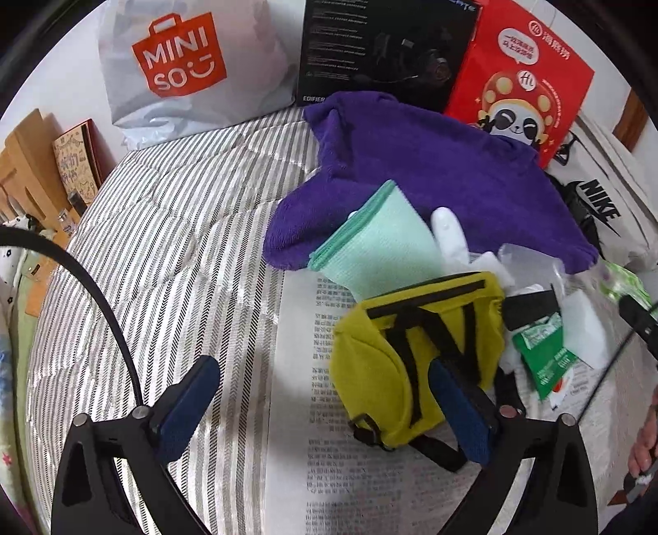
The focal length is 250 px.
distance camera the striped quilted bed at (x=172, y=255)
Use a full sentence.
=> From the viewpoint of this photo, the striped quilted bed at (x=172, y=255) is 0.160 meters away.
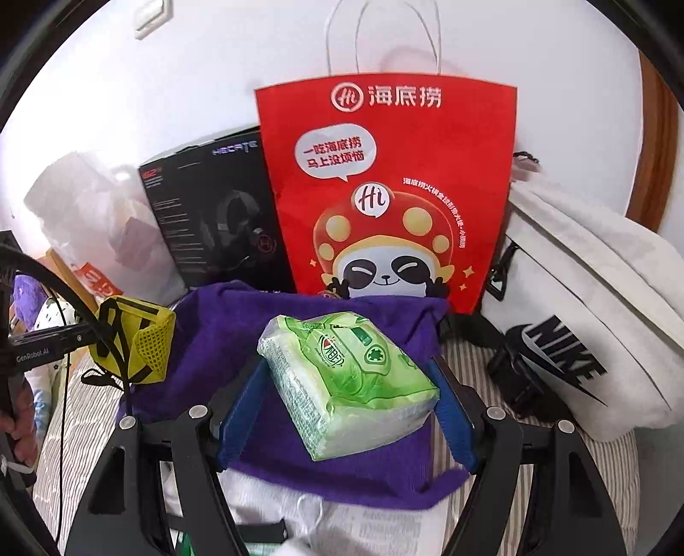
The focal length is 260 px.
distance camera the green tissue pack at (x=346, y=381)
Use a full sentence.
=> From the viewpoint of this photo, the green tissue pack at (x=346, y=381) is 0.090 meters away.
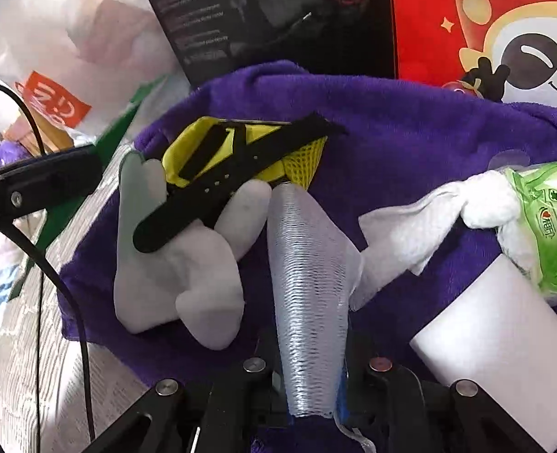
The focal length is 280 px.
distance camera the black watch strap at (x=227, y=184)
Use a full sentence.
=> From the viewpoint of this photo, the black watch strap at (x=227, y=184) is 0.133 meters away.
